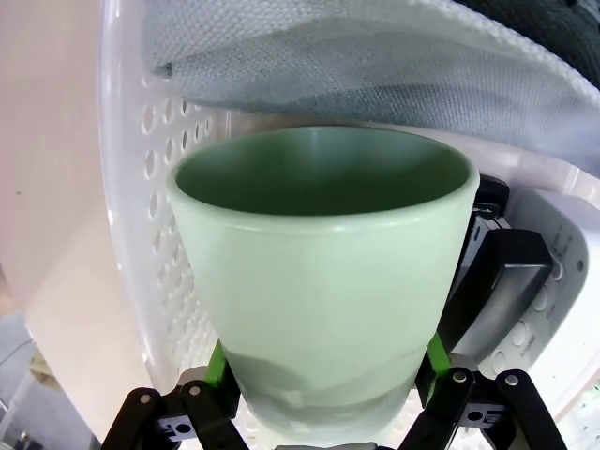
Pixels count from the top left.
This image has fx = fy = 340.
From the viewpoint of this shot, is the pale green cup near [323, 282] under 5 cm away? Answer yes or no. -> no
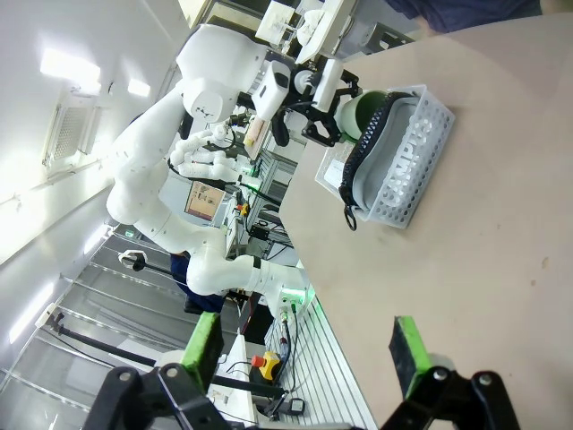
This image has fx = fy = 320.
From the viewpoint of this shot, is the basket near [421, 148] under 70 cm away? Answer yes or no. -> yes
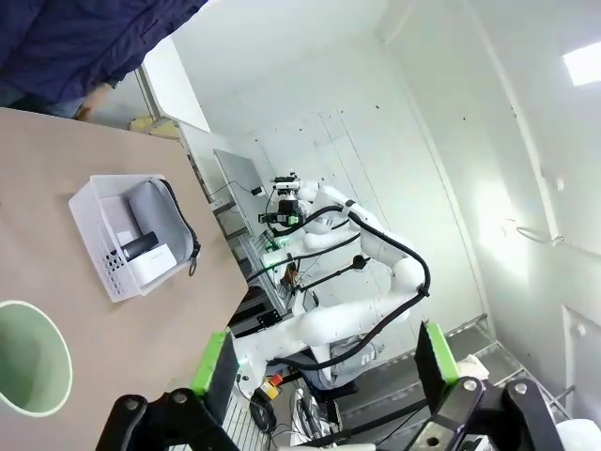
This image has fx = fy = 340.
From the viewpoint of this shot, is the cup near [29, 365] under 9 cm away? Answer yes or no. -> no
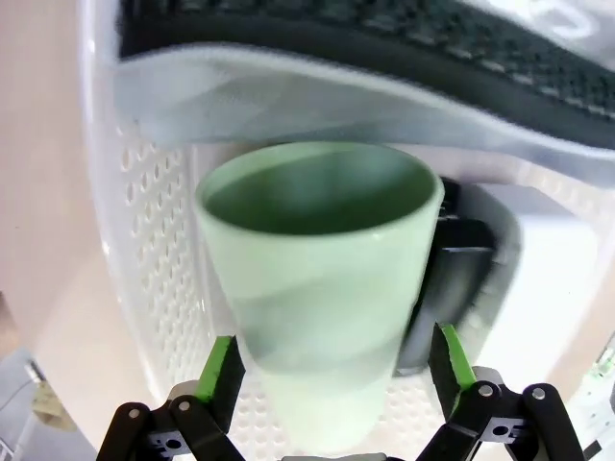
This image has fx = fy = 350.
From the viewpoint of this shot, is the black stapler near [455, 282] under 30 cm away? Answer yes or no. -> yes
